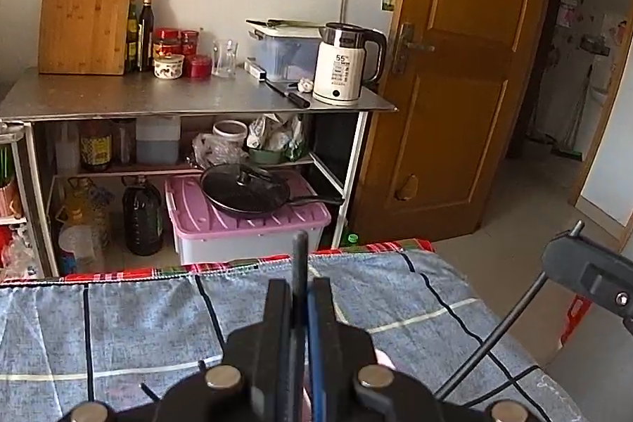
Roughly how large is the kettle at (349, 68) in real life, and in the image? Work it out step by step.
Actual span: about 24.2 cm
Endpoints: (346, 104), (354, 25)
Span in pixels = sqrt((354 - 346)^2 + (104 - 25)^2) = 79 px
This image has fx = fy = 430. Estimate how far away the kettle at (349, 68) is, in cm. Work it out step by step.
Depth = focal length * actual span / span in pixels = 430 * 24.2 / 79 = 131.7 cm
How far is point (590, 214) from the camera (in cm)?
249.7
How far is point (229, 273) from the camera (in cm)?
60.8
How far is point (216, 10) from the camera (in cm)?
145.9
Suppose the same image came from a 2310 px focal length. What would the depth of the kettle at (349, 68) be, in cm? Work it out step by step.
Depth = focal length * actual span / span in pixels = 2310 * 24.2 / 79 = 707.6 cm
